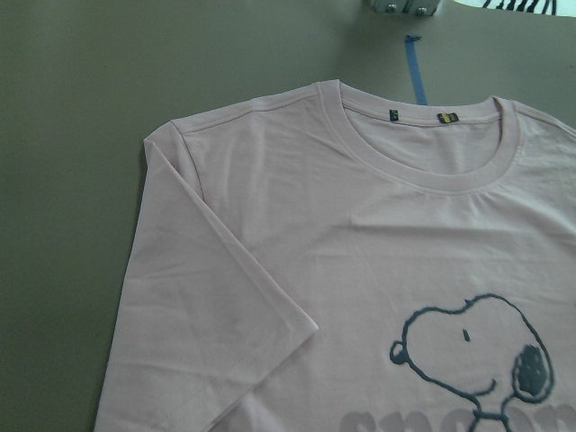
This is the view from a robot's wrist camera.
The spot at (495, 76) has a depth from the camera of 16 inches.
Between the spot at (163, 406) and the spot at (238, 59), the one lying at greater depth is the spot at (238, 59).
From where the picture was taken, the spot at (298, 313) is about 11 inches away.
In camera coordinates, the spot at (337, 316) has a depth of 11 inches.
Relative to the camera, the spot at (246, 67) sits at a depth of 15 inches.
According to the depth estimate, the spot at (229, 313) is 11 inches from the camera.
